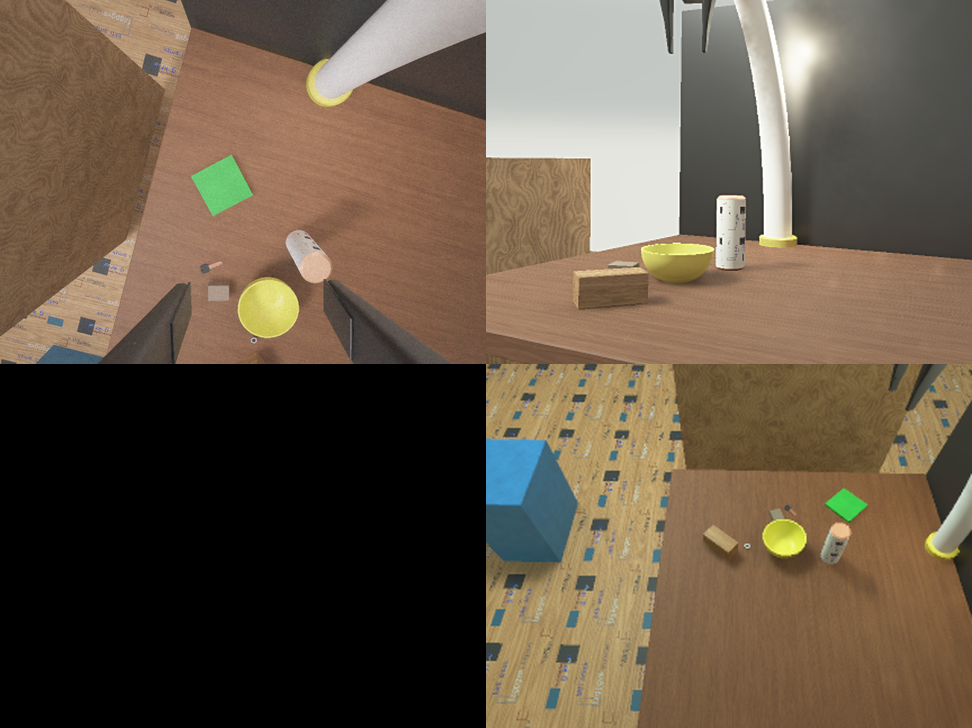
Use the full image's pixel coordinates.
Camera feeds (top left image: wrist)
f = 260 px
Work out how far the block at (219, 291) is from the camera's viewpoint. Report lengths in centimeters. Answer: 55 cm
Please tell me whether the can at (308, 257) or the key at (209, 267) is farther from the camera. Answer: the key
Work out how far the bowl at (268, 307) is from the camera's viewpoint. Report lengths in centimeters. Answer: 57 cm
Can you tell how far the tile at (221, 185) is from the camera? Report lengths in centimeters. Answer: 54 cm
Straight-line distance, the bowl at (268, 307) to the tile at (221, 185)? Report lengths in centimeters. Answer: 28 cm
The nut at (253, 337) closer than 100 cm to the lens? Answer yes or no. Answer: yes
